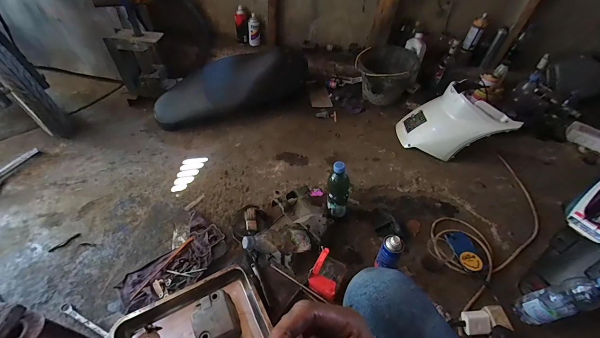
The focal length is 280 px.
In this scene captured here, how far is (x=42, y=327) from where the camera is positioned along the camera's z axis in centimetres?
49.0

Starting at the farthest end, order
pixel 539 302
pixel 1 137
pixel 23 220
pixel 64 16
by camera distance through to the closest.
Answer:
pixel 64 16
pixel 1 137
pixel 23 220
pixel 539 302

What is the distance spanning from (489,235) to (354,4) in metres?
1.21

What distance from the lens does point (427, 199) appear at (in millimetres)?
1002

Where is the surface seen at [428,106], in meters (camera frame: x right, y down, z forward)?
(0.529, -0.255, 1.139)

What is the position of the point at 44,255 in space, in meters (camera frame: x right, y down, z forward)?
(-0.813, 0.275, 0.884)

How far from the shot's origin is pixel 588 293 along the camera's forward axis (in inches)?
23.71

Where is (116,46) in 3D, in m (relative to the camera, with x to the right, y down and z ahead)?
(-0.834, -0.557, 1.259)

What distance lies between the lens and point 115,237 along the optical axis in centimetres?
92.7

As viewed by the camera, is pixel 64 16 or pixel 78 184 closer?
pixel 78 184

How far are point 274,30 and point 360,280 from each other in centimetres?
144.7

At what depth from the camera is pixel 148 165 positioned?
1.16 m

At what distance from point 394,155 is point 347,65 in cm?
64.4

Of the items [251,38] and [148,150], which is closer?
[148,150]

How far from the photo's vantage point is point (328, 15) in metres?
1.48

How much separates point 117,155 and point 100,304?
26.12 inches

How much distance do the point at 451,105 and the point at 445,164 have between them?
22.5 centimetres

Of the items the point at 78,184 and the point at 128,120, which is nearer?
the point at 78,184

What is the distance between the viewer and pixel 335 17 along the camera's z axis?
1.49 metres

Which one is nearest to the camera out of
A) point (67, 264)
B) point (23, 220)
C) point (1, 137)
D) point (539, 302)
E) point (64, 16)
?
point (539, 302)

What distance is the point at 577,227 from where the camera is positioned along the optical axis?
2.154 feet

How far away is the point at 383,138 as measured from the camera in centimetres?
121.0

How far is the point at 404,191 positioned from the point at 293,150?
466 millimetres
